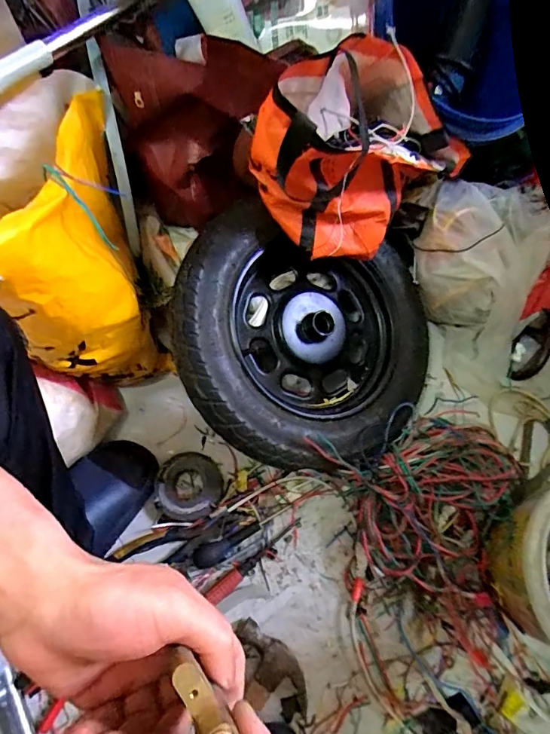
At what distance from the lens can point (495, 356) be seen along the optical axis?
27.55 inches

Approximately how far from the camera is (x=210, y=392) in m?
0.540

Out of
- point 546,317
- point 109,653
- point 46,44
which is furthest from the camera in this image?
point 546,317

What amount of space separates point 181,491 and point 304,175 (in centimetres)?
46.9

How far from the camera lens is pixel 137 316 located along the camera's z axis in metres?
0.613

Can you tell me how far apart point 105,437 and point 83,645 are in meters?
0.489

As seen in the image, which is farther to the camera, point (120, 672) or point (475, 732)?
point (475, 732)

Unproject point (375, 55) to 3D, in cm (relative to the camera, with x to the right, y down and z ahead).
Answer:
(11.6, -35.8, 51.5)

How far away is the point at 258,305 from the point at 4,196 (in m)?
0.329

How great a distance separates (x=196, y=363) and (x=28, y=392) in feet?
0.709

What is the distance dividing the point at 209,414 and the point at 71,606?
0.339 metres

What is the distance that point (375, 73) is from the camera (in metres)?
0.531

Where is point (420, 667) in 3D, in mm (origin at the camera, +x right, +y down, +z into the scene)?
(195, 401, 598)

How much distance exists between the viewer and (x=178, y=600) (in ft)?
0.768

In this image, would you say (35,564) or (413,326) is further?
(413,326)

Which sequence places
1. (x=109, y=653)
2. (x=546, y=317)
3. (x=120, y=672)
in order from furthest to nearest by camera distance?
(x=546, y=317), (x=120, y=672), (x=109, y=653)

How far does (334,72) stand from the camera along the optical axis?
0.530 metres

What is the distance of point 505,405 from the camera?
0.718 metres

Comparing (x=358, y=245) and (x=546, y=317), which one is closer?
(x=358, y=245)

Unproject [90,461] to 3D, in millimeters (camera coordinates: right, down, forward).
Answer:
(-266, 136, 644)

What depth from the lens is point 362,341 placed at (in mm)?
698

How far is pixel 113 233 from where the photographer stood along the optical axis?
2.016ft

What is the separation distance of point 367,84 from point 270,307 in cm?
29.5
